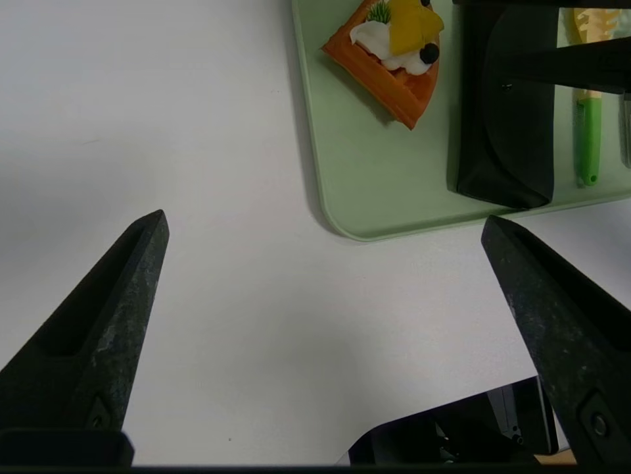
In the real scene, the tray near (370,197) and pixel (86,297) are separated by 259 millimetres, point to point.
Seen from the camera, the tray near (370,197) lies at a depth of 325 millimetres.
Between pixel (417,261) and pixel (172,202), the one that lies farther from the camera is pixel (417,261).
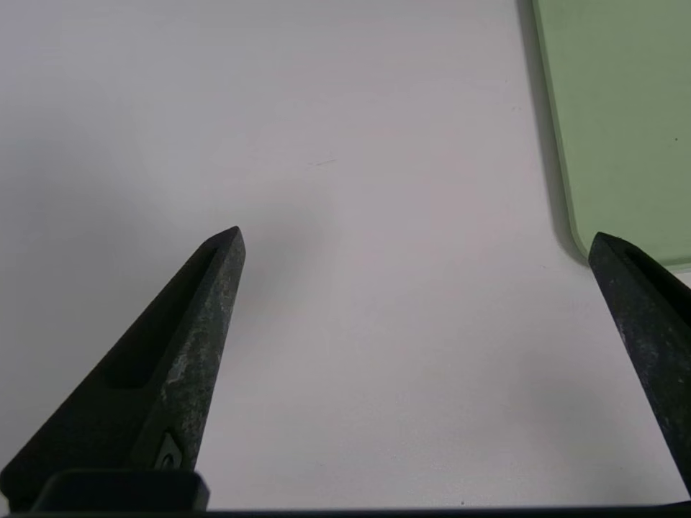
In the real scene, pixel (444,58) and the green tray near (687,129) are separated by 170 millimetres, point to point.
Seen from the camera, the green tray near (687,129) lies at a depth of 291 millimetres.
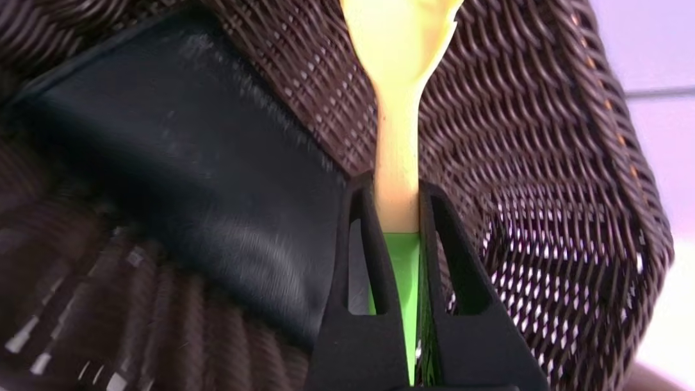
In the real scene, pixel (447,324) and the basket near (529,128) are separated by 147 millimetres, point to point.
Seen from the camera, the basket near (529,128) lies at a depth of 197 millimetres.
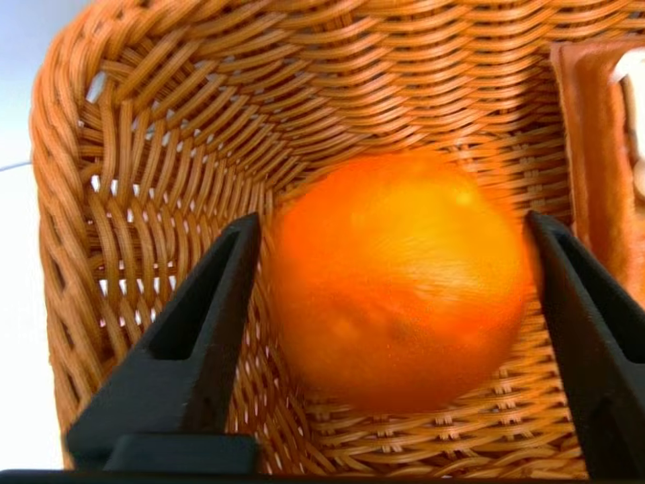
In the real scene, pixel (603,293) and the orange near (392,282) are separated by 45 millimetres, point to point.
Seen from the camera, the orange near (392,282) lies at a depth of 101 millimetres.
